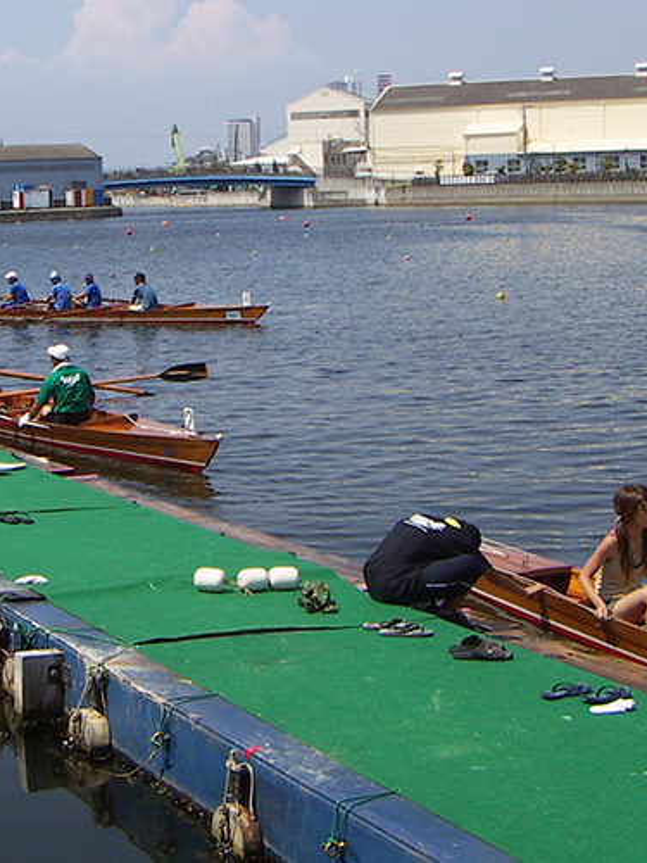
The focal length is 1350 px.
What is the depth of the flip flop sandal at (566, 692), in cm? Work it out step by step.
Edges: (540, 694), (592, 687)
True size ≈ 34.2 cm
Apparent size = √((592 - 540)² + (694 - 687)²) = 52 px
Distance from the camera = focal length · true size / apparent size = 1350 · 34.2 / 52 = 887.9 cm
